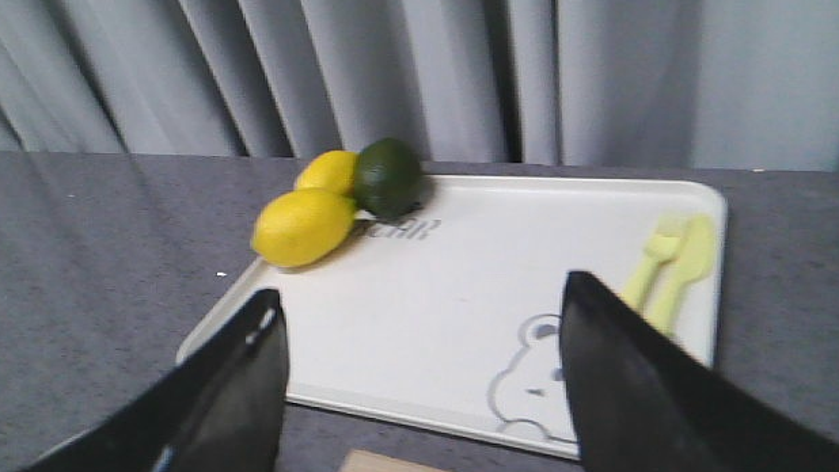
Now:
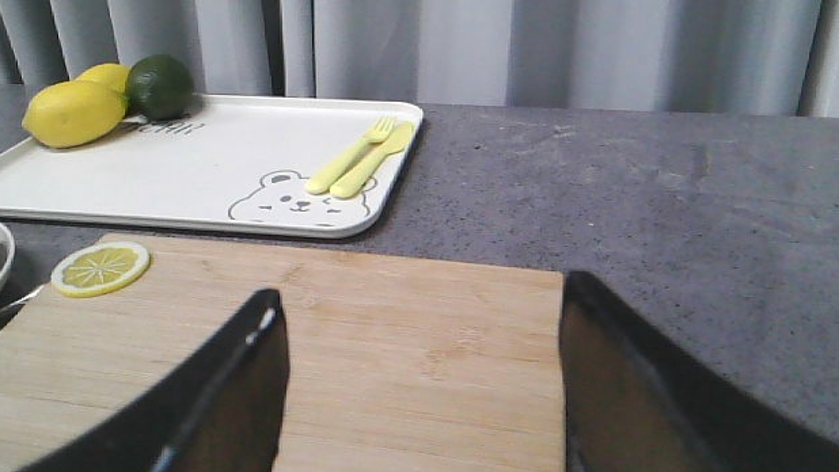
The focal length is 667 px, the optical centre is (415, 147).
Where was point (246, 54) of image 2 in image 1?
[476, 119]
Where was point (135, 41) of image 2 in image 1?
[354, 109]
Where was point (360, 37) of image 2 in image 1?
[618, 89]
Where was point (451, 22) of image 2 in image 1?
[749, 59]
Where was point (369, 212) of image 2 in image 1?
hidden
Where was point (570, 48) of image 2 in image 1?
out of view
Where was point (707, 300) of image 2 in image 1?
out of view
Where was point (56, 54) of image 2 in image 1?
[276, 124]
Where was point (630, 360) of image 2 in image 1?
on the gripper
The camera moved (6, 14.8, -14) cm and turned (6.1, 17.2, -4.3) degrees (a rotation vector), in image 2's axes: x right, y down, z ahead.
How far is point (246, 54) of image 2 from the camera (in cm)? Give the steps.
In image 1: (476, 119)
Lens distortion: small
Without the rotation = (476, 119) rotated by (-6.1, -17.2, 4.3) degrees = (273, 188)
Parallax in y = 188 − 54 = 134 px
Pixels from centre = 188 − 147 = 41 px
Depth = (focal length × move down − pixels from centre × move ahead) / parallax = (667 × 14.8 − 41 × (-14)) / 134 = (9871.6 − (-574)) / 134 = 10445.6 / 134 = 78.0 cm
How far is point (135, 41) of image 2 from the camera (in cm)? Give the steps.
In image 1: (354, 109)
Lens distortion: small
Without the rotation = (354, 109) rotated by (-6.1, -17.2, 4.3) degrees = (140, 168)
Parallax in y = 168 − 41 = 127 px
Pixels from centre = 168 − 147 = 21 px
Depth = (focal length × move down − pixels from centre × move ahead) / parallax = (667 × 14.8 − 21 × (-14)) / 127 = (9871.6 − (-294)) / 127 = 10165.6 / 127 = 80.0 cm
